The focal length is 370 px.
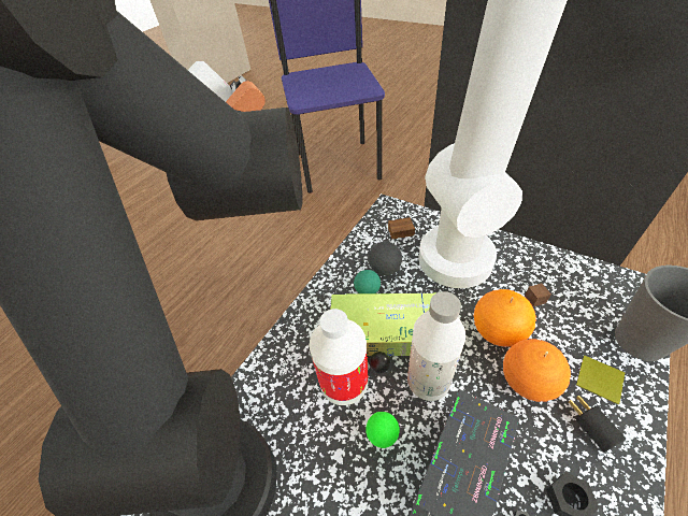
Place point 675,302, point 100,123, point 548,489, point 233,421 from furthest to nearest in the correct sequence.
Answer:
point 675,302, point 548,489, point 233,421, point 100,123

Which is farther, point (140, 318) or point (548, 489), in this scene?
point (548, 489)

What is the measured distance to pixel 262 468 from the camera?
0.411 meters

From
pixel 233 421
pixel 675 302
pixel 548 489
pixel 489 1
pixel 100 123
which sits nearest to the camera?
pixel 100 123

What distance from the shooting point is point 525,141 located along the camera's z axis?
85.9 centimetres

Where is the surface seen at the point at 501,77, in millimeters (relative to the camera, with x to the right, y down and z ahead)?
(164, -187, 385)

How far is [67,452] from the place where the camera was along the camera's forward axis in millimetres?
262

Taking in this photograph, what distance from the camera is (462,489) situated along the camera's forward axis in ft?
1.147

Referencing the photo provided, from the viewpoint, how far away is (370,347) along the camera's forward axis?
0.514 meters

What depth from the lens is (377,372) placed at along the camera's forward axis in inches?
19.63

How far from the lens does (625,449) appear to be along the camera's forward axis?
428 mm

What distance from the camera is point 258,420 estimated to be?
480 millimetres

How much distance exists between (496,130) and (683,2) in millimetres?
475

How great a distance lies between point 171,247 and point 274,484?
1.544 m

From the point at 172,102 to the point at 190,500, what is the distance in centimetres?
27.9

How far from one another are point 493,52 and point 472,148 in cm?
10.7

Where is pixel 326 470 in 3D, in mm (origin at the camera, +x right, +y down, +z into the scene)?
(-21, 250, 436)

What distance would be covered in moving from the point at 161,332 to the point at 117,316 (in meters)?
0.039

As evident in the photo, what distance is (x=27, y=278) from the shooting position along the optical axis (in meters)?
0.195

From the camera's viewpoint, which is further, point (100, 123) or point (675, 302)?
point (675, 302)

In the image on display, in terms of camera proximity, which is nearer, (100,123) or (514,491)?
(100,123)

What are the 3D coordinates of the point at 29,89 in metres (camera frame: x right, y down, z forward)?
(-0.147, -0.079, 0.173)
